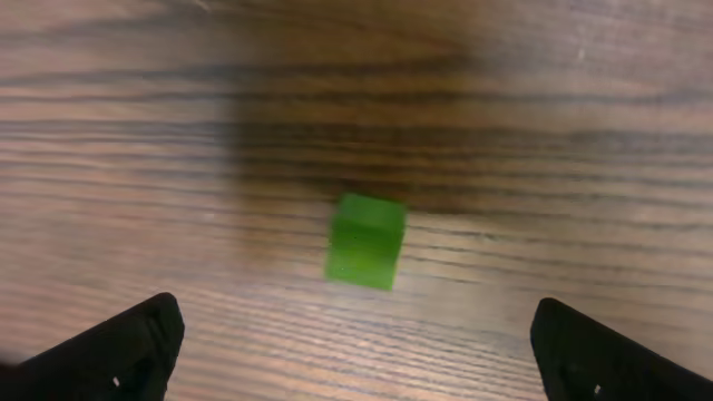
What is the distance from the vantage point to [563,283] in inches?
5.99

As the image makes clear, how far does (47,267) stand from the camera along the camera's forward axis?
7.27 inches

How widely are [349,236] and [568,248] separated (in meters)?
0.09

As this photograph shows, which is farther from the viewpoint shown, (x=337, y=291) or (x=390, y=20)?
(x=337, y=291)

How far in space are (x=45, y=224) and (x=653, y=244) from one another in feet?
0.88

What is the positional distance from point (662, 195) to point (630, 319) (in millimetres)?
56

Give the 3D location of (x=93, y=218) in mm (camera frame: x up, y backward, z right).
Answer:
(-7, -171, -124)

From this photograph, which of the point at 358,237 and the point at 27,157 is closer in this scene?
the point at 358,237

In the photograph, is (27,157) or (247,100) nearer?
(247,100)

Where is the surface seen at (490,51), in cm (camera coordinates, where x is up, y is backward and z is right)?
(5.3, -12.6, 4.7)

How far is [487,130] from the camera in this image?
0.444 ft

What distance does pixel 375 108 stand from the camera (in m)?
0.14

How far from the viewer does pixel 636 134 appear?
0.13 m

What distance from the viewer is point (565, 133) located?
13.2 cm

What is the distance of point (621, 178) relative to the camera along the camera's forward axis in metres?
0.14

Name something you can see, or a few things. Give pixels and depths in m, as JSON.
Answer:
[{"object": "small green cube", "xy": [367, 242], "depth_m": 0.129}]

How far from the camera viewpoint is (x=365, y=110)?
0.14 m

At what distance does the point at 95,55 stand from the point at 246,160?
0.07 metres
